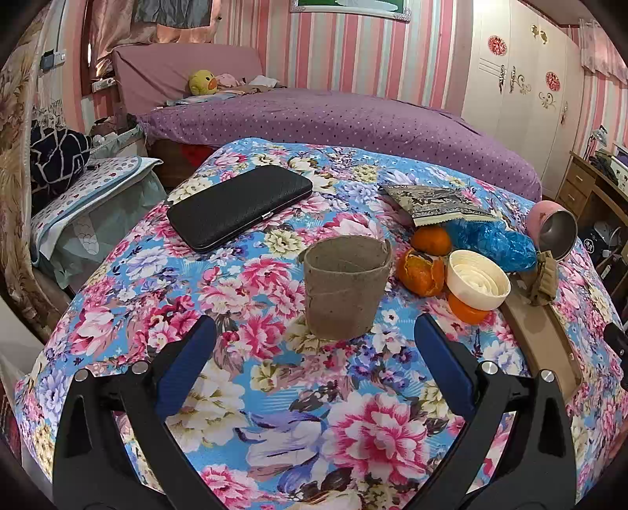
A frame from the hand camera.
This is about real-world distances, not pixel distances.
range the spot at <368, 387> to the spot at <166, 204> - 271 millimetres.
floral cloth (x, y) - <314, 412>
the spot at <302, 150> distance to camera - 369 millimetres.
